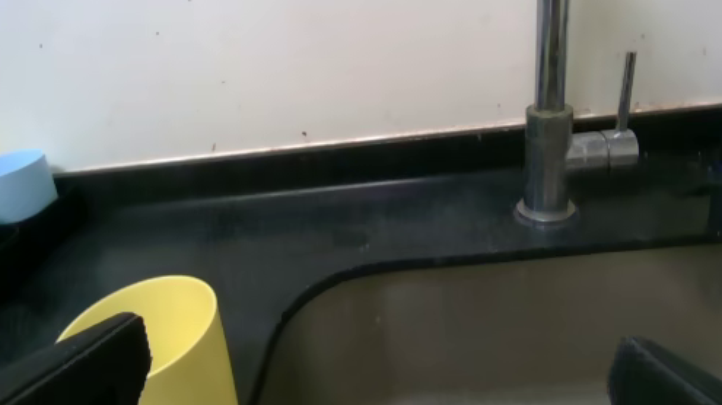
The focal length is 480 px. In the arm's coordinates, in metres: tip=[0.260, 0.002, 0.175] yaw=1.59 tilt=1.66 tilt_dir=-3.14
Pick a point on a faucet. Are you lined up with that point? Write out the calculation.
Faucet: pixel (549, 91)
Where the gripper would land, going straight down: below the image
Gap right in the image: about 0.102 m
Gap up in the image: about 0.288 m
Image right, in the arm's axes = (cos(yaw), sin(yaw)) = (cos(1.59), sin(1.59)) = (-0.019, 1.000)
Image up, in the arm's axes = (-sin(yaw), cos(yaw)) = (-1.000, -0.019)
Move = gap right * image right + gap up * image up = 0.102 * (-0.019, 1.000) + 0.288 * (-1.000, -0.019) = (-0.290, 0.097) m
Target = tip + move = (0.260, 0.002) + (-0.290, 0.097) = (-0.030, 0.099) m
Length of the move = sqrt((-0.290)^2 + 0.097^2) = 0.306 m
Lined up (within 0.02 m)? 0.306 >= 0.02, so no
